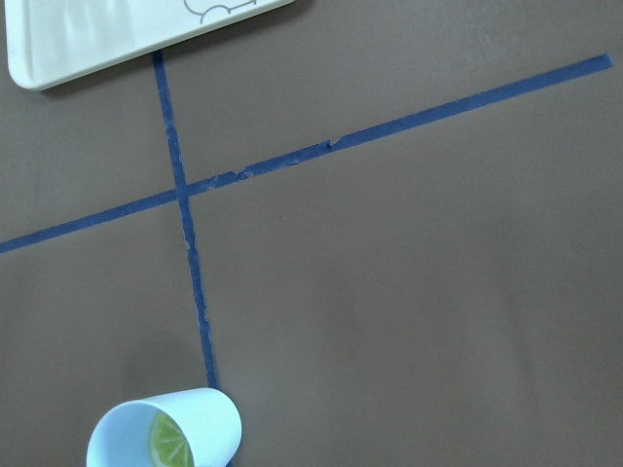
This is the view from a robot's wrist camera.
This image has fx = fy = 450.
Answer this for the image: the spot at pixel (124, 225) closer to the camera than the spot at pixel (502, 147)?
Options: Yes | No
No
Camera-to-spot at pixel (496, 187) range?
Options: 54.3 centimeters | 9.7 centimeters | 17.2 centimeters | 30.6 centimeters
30.6 centimeters
Depth of the spot at pixel (495, 362) from the viewer?
Options: 6.2 centimeters | 2.8 centimeters | 29.5 centimeters | 13.5 centimeters
29.5 centimeters
Length of the straight line joining the spot at pixel (496, 187) and the spot at pixel (414, 228)?
Options: 6.1 centimeters | 3.0 centimeters | 4.3 centimeters | 2.1 centimeters
6.1 centimeters
